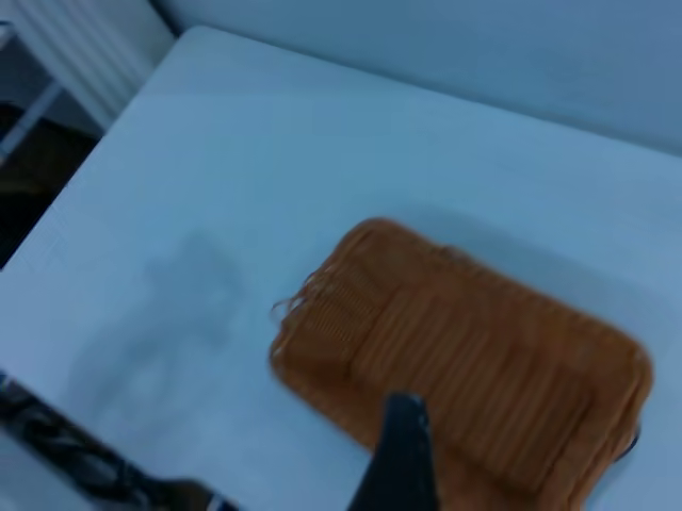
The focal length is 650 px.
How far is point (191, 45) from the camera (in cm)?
103.5
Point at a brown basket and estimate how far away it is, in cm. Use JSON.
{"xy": [480, 341], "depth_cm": 65.5}
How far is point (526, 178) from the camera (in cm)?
75.8
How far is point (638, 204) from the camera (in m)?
0.705
